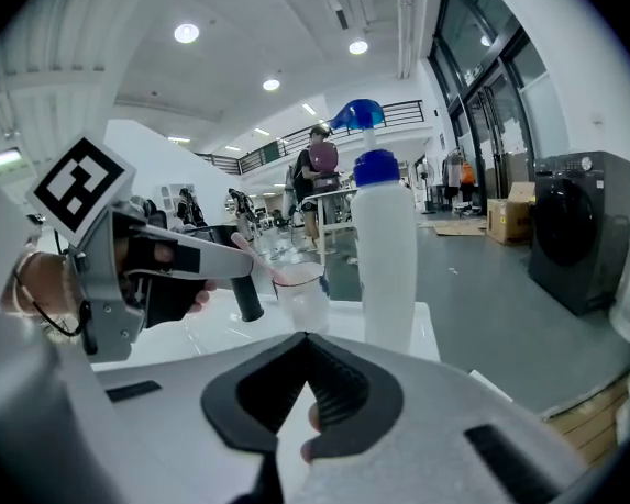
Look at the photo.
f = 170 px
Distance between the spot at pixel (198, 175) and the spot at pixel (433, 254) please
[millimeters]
5283

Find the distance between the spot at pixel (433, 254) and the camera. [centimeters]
154.2

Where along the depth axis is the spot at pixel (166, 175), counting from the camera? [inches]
107.7

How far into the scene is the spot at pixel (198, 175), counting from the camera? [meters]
3.619

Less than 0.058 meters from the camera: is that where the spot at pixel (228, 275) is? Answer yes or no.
no

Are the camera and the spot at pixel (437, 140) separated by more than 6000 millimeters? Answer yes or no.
no

